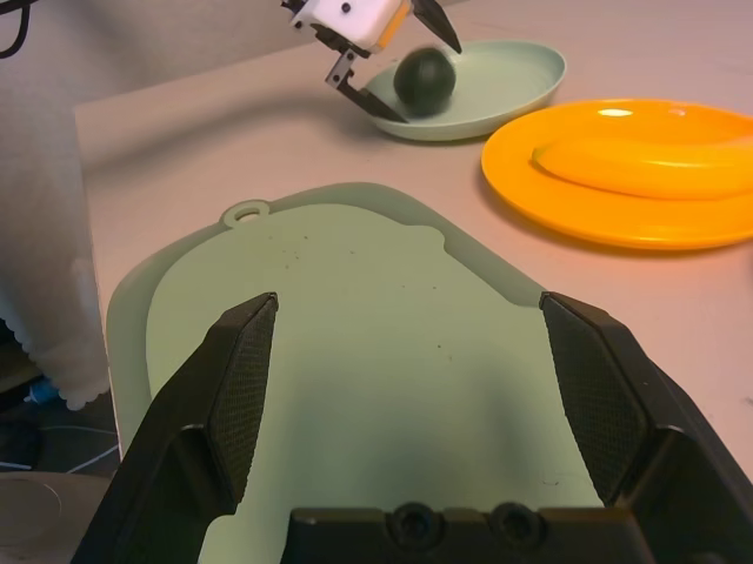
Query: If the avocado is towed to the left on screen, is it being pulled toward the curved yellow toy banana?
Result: no
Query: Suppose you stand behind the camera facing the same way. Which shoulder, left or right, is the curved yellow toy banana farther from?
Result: left
